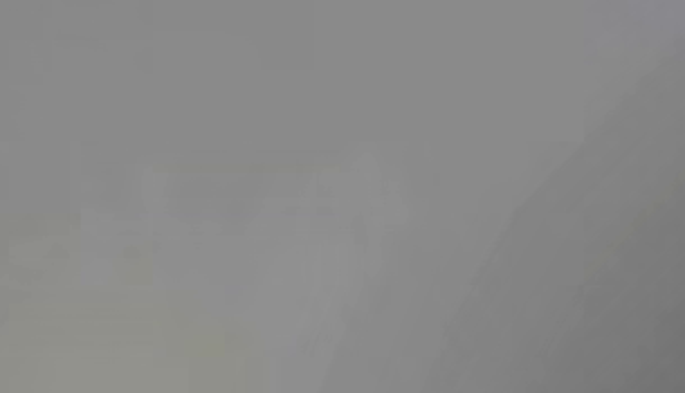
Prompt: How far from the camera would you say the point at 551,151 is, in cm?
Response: 57.7 cm

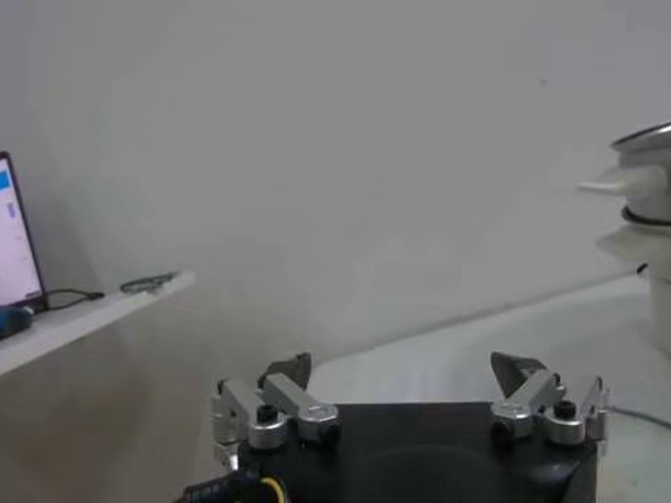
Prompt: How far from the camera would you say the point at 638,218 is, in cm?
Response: 38.6 cm

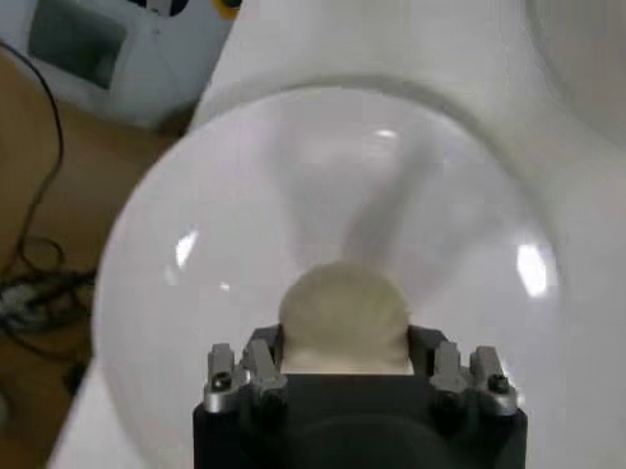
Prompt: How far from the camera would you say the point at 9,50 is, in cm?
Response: 83.5 cm

